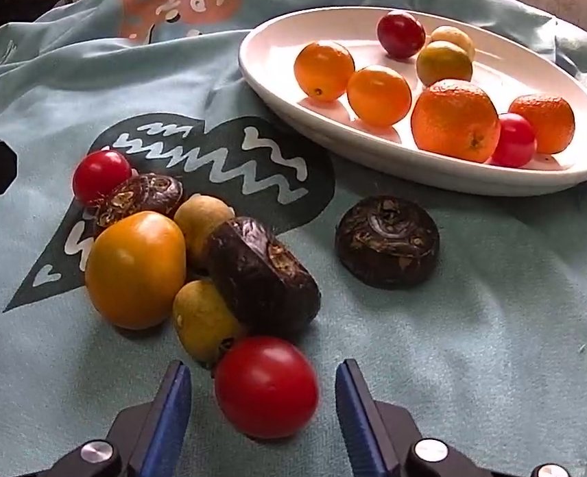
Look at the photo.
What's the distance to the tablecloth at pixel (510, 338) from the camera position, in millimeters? 138mm
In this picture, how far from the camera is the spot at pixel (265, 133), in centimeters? 21.5cm
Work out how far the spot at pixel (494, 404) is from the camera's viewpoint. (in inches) 4.7in
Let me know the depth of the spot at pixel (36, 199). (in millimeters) 201mm
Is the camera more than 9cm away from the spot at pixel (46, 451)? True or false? true
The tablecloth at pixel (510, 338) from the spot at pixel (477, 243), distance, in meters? 0.048m
